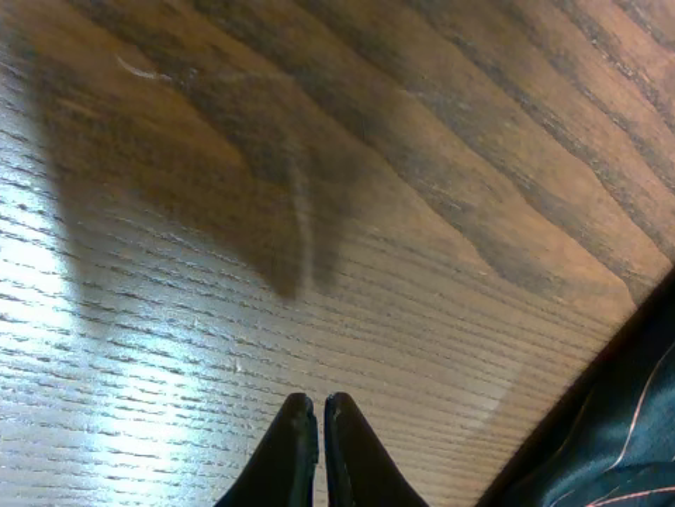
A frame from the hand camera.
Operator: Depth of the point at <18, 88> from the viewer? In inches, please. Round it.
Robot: 3 inches.
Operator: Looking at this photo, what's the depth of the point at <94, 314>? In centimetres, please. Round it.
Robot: 10 centimetres.
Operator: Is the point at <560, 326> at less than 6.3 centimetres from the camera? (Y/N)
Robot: N.
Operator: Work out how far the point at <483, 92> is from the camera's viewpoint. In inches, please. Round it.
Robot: 4 inches.
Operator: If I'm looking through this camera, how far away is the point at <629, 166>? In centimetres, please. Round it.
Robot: 13 centimetres.
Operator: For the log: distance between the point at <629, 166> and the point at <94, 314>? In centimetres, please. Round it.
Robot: 15 centimetres.
